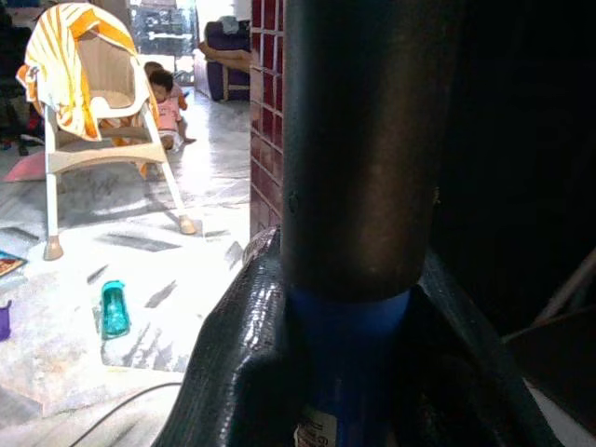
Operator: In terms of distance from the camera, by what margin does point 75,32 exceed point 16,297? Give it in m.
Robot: 0.25 m
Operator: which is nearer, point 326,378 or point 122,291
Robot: point 326,378
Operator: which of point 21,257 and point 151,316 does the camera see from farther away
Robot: point 21,257
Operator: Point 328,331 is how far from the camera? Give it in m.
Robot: 0.06 m
